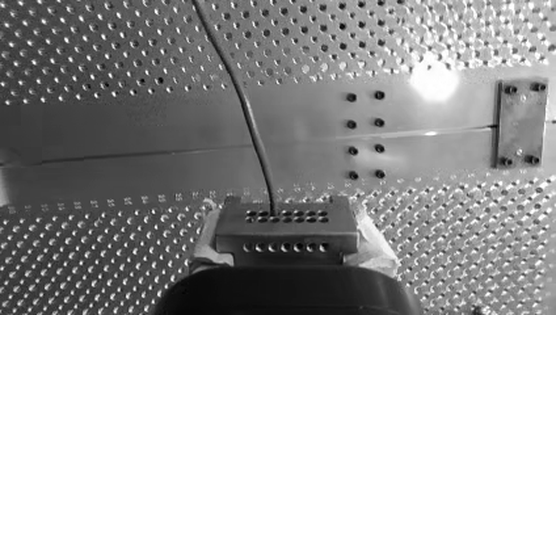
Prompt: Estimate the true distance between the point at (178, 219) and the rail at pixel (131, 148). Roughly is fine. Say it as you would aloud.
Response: Ninety-nine millimetres.

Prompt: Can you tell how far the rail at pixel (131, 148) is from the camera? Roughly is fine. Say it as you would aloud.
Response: Four hundred fifty-one millimetres.

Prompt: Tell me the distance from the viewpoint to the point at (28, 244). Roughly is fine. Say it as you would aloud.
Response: Four hundred eighty-two millimetres.

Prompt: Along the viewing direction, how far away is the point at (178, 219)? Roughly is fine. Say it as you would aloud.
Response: Four hundred seventy-three millimetres.

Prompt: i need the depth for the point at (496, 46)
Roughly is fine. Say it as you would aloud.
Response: Four hundred nineteen millimetres.

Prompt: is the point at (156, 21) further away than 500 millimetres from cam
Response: Nope.

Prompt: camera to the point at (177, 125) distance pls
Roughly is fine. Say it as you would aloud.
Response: Four hundred forty-three millimetres.

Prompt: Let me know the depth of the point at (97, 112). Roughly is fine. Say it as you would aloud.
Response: Four hundred forty millimetres.

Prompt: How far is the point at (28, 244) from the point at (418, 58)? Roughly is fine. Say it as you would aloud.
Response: Five hundred five millimetres.

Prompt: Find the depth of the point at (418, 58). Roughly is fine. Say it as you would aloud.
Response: Four hundred twenty-five millimetres.

